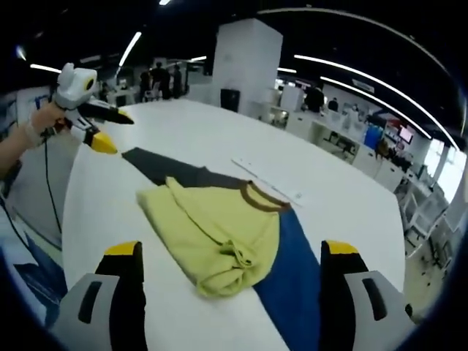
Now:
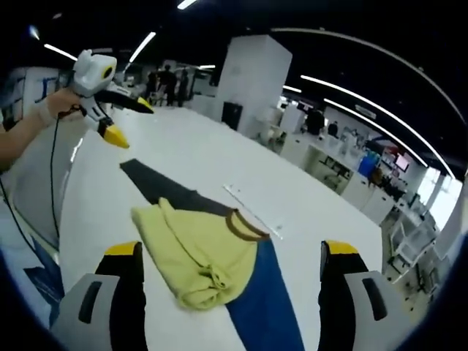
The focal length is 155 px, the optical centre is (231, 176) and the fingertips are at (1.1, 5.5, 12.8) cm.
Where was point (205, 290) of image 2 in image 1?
[228, 272]
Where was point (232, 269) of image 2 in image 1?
[255, 244]
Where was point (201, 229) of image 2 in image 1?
[215, 204]
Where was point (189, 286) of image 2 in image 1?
[208, 269]
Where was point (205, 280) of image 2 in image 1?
[227, 259]
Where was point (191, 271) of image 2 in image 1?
[209, 251]
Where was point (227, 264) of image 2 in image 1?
[249, 238]
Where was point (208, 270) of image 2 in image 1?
[229, 246]
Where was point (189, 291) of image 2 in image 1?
[210, 275]
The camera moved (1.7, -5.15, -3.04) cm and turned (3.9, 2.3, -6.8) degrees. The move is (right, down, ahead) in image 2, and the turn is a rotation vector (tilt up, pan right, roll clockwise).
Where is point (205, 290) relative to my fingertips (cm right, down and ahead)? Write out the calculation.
Match in image 1: (228, 272)
Lens distortion: too large to triangulate
Depth by eye ≈ 22.5 cm
Right of the camera ≈ -4.8 cm
Down from the camera ≈ 21.0 cm
From the fingertips = (right, down, depth) − fingertips = (-4.8, 21.0, 22.5) − (1.1, 5.5, 12.8) = (-5.9, 15.5, 9.7) cm
Is that point where the fingertips would close? no
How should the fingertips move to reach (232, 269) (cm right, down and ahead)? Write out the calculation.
Match in image 1: (255, 244)
Lens distortion: too large to triangulate
Depth by eye ≈ 28.4 cm
Right of the camera ≈ 0.2 cm
Down from the camera ≈ 19.6 cm
From the fingertips = (right, down, depth) − fingertips = (0.2, 19.6, 28.4) − (1.1, 5.5, 12.8) = (-0.9, 14.1, 15.6) cm
Is that point where the fingertips would close? no
